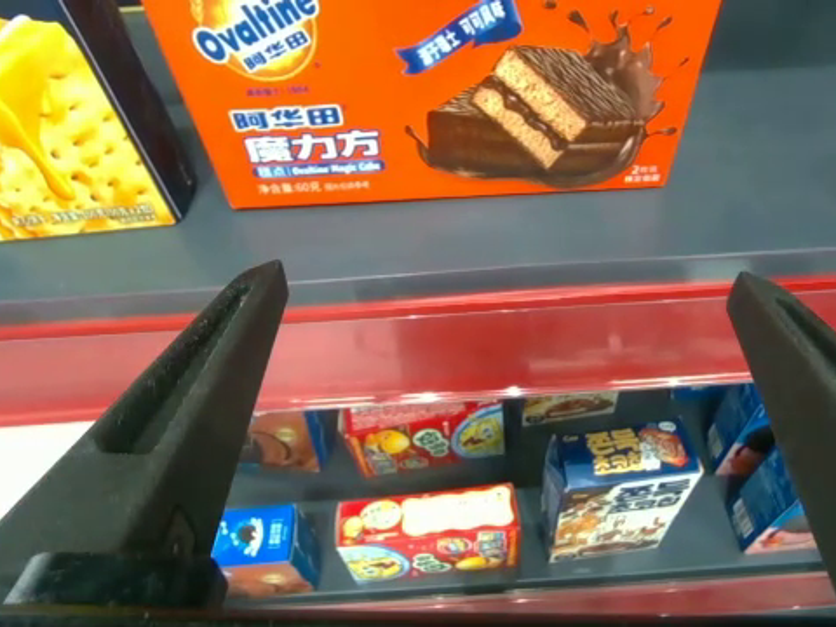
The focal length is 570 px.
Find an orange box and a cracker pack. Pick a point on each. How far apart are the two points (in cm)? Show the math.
Orange box: pixel (397, 98), depth: about 19.7 cm
Cracker pack: pixel (40, 145), depth: about 19.6 cm
Difference across the image: about 12.5 cm
Depth difference = 19.7 - 19.6 = 0.1 cm
Distance = sqrt(difference across the image^2 + depth difference^2) = sqrt(12.5^2 + 0.1^2) = 12.5 cm
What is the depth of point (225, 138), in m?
0.203
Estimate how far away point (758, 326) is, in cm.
11.2
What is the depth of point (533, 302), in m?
0.198
